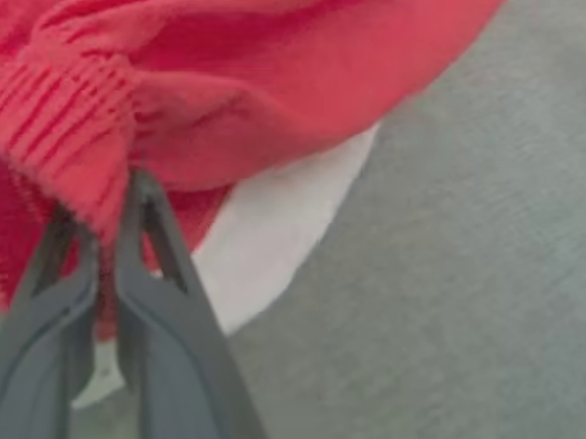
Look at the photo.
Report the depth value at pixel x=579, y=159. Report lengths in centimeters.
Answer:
26 cm.
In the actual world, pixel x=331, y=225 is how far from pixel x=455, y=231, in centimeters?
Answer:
4 cm.
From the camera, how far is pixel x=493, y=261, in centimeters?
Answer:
22 cm.
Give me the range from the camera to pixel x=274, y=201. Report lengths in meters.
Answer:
0.18 m.
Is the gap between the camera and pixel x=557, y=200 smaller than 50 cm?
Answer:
Yes.
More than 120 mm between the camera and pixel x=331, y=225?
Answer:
Yes.
